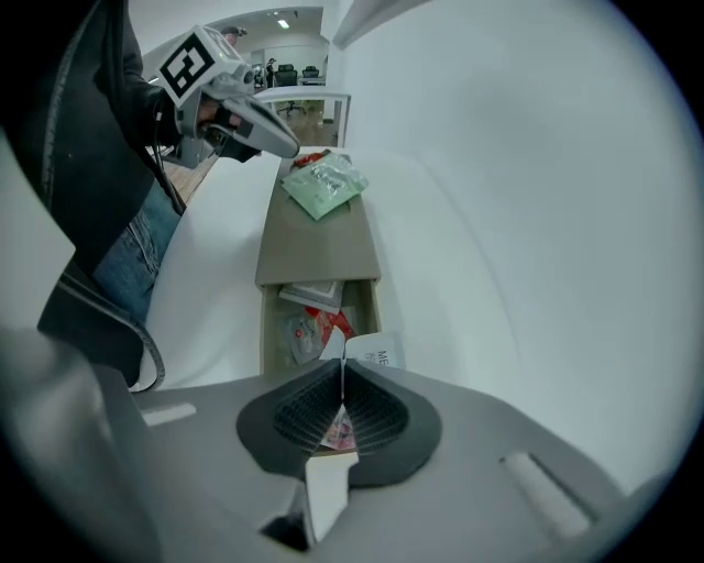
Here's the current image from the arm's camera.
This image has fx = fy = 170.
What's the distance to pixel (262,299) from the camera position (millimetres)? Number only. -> 143
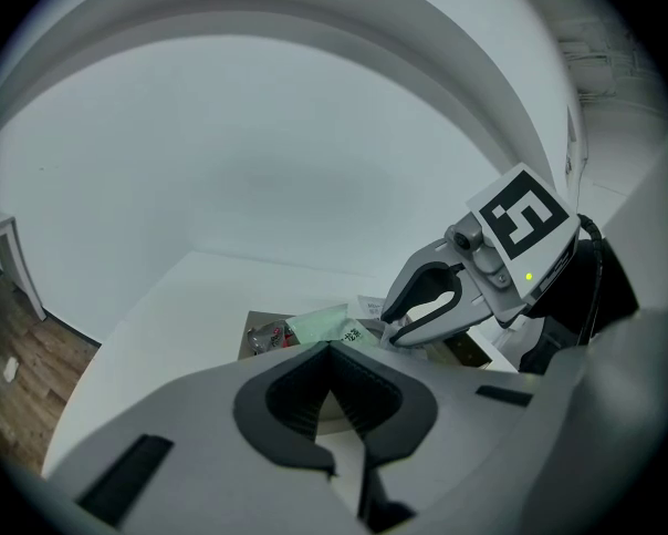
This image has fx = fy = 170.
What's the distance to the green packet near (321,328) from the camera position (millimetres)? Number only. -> 163
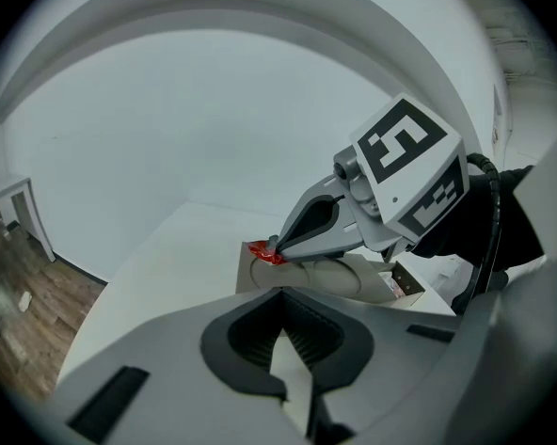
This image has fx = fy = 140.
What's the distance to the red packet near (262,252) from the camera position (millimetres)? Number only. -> 158
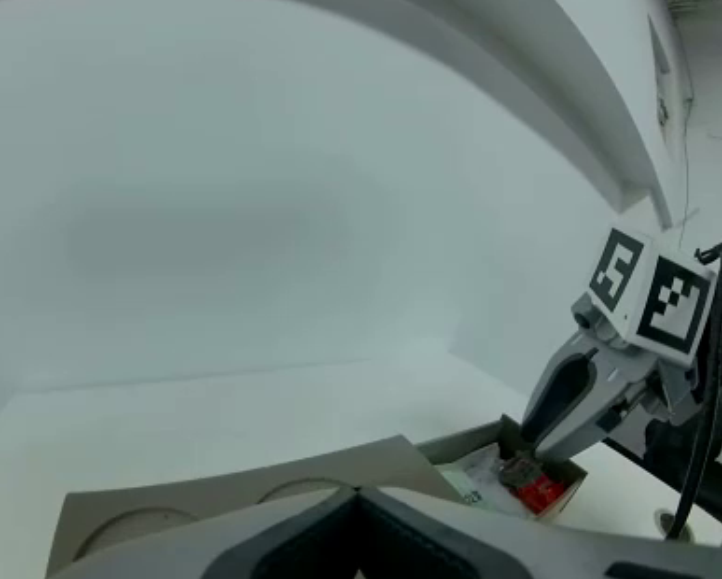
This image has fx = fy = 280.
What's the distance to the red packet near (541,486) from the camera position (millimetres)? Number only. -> 195
